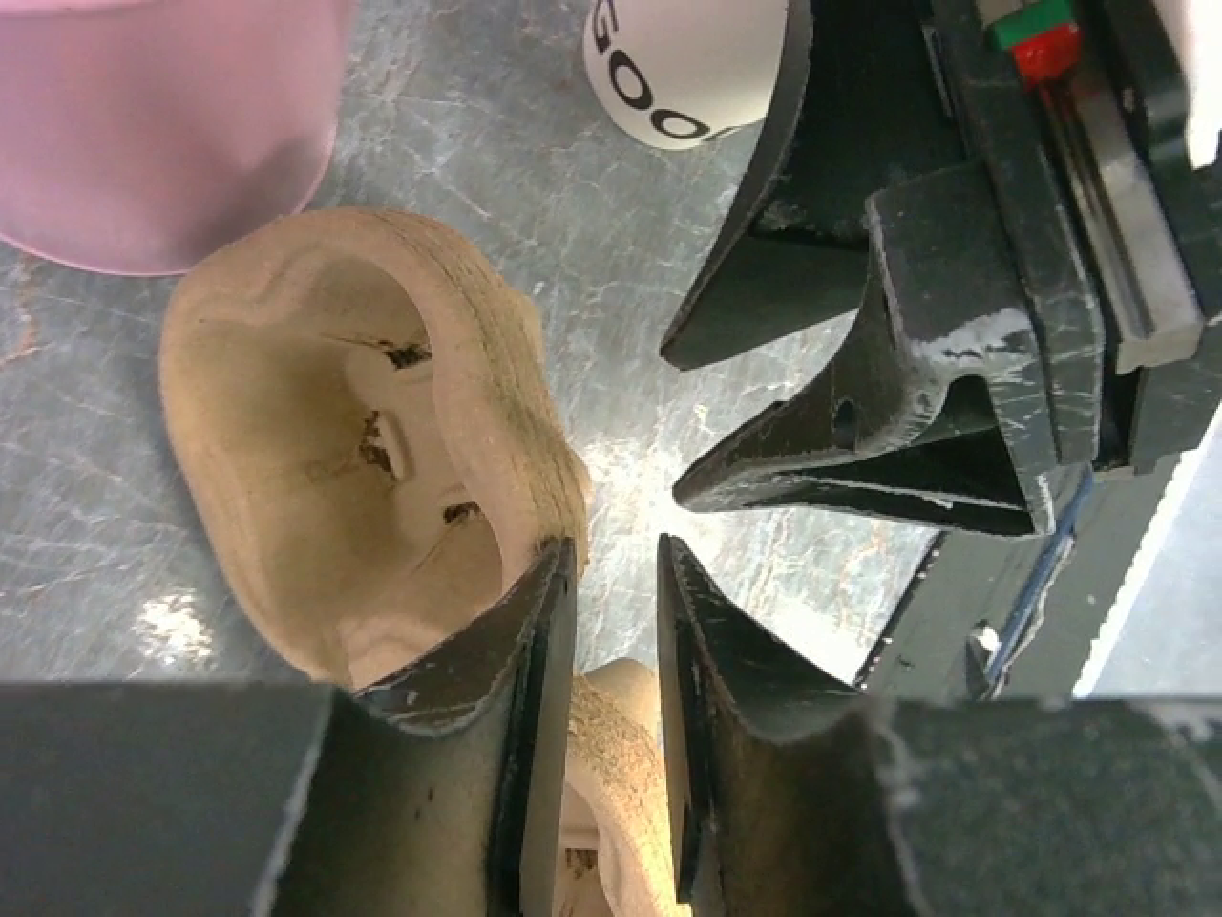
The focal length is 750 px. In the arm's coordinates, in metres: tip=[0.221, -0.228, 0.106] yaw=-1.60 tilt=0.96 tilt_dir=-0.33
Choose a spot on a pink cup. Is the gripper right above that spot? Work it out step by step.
Pink cup: pixel (167, 125)
Spot straight below the gripper: (495, 526)
Offset right in the picture ≈ -0.078 m
Offset up in the picture ≈ 0.075 m
Picture right, in the arm's axes = (cos(yaw), sin(yaw)) = (cos(-1.60), sin(-1.60)) = (-0.029, -1.000)
Picture up, in the arm's axes = (-sin(yaw), cos(yaw)) = (1.000, -0.029)
Move = offset right × picture right + offset up × picture up = -0.078 × (-0.029, -1.000) + 0.075 × (1.000, -0.029) = (0.077, 0.076) m
New position = tip + move = (0.221, -0.228) + (0.077, 0.076) = (0.298, -0.152) m
Length of the move = √(0.077² + 0.076²) = 0.108 m
Lined up (within 0.02 m)? 0.108 ≥ 0.02, so no
